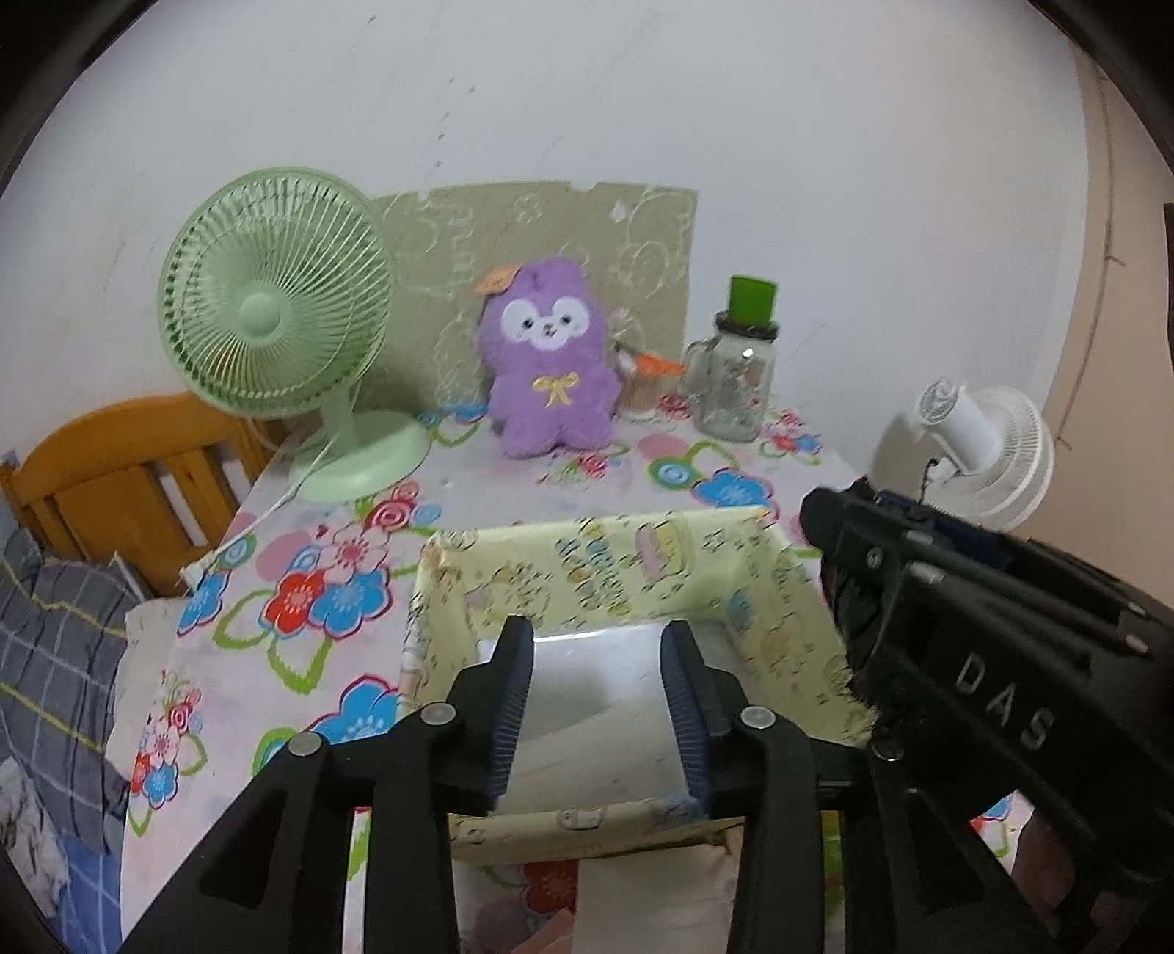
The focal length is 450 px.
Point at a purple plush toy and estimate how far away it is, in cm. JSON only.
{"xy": [544, 332], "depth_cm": 42.8}
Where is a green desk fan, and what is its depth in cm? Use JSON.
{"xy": [275, 286], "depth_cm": 23.4}
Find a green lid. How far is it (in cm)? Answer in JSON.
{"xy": [752, 296], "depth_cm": 40.6}
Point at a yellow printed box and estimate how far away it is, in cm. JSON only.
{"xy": [727, 568], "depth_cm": 27.2}
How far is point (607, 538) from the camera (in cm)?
24.4
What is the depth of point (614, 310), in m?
0.519
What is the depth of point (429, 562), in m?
0.216
